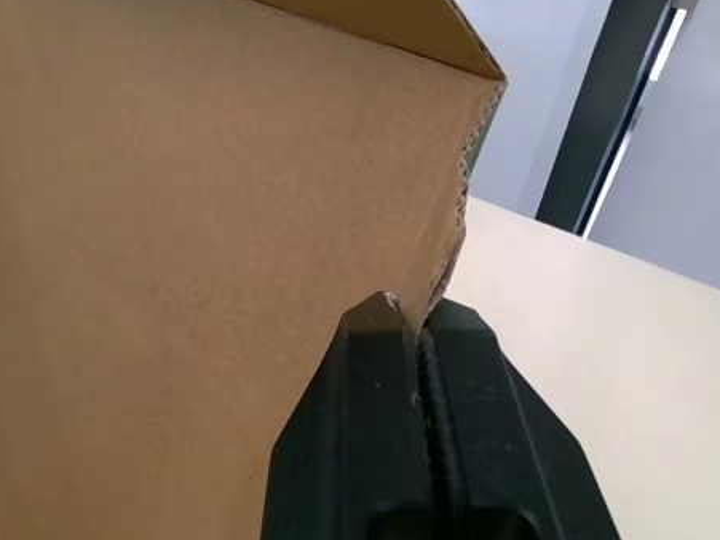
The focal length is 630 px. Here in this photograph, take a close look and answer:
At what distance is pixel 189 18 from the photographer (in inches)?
5.76

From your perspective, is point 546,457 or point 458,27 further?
point 458,27

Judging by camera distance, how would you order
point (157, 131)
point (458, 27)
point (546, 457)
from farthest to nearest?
point (157, 131), point (458, 27), point (546, 457)

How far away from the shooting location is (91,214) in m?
0.17

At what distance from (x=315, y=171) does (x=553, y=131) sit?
0.62 m

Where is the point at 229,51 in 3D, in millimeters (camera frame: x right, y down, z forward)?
(-30, -49, 139)

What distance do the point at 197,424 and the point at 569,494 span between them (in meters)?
0.10

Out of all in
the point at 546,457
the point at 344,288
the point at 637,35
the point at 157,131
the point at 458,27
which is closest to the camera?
the point at 546,457

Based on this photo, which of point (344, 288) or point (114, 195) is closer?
point (344, 288)

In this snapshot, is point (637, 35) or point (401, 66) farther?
point (637, 35)

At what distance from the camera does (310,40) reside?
12.6 centimetres

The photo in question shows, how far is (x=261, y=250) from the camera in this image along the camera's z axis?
13.5 centimetres

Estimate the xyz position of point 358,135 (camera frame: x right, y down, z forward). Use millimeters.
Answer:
(0, -26, 120)

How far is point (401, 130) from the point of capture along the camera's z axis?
0.12 metres

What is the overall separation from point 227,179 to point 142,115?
0.117 feet

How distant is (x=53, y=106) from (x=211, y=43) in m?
0.07

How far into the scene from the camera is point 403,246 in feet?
0.38

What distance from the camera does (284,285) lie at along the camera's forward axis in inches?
5.16

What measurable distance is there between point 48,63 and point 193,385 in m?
0.11

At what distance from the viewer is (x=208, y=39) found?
5.63 inches

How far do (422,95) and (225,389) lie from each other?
77 millimetres

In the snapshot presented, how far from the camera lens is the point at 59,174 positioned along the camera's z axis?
179 millimetres

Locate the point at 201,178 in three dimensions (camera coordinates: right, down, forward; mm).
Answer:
(-37, -21, 145)
